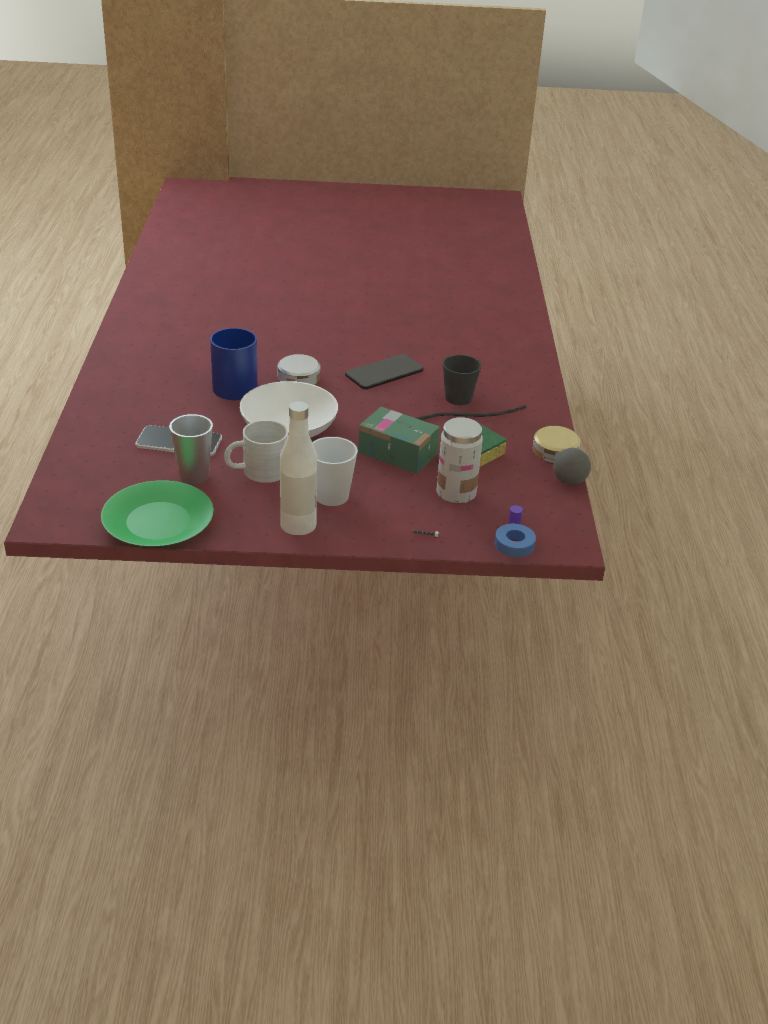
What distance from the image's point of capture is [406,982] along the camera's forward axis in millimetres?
1971

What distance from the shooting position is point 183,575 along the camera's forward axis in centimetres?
280.0

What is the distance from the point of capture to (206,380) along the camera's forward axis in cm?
234.6

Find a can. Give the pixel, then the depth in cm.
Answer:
[553,442], 215.4 cm

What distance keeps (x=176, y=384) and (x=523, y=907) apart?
3.890 ft

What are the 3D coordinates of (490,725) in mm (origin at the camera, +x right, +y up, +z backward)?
(222, -445, -2453)

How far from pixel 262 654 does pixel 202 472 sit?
2.198ft

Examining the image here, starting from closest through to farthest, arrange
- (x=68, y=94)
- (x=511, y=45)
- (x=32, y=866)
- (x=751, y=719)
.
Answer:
(x=32, y=866) → (x=751, y=719) → (x=511, y=45) → (x=68, y=94)

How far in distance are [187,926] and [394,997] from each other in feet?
1.24

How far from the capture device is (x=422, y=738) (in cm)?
241.5

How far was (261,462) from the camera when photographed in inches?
80.52

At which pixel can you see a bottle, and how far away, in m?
[298, 475], 1.882 m

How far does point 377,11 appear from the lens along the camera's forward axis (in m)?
2.98

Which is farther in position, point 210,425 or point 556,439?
point 556,439

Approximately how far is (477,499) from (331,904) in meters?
0.76

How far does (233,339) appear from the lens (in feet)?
7.57

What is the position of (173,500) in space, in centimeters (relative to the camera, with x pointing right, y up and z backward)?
(-35.9, 2.0, -200.5)

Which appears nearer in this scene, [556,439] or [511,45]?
[556,439]

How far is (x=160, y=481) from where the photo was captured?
202.3cm
